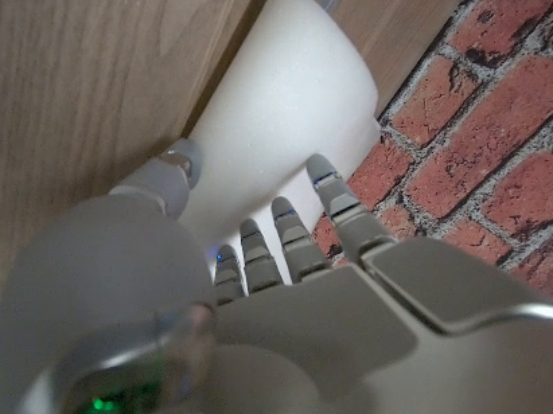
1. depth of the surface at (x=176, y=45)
4.6 inches.
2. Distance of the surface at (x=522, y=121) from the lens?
15.0 inches.
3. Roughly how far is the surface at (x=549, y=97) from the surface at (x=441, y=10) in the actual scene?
5.5 inches.
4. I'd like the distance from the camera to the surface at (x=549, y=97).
14.6 inches.
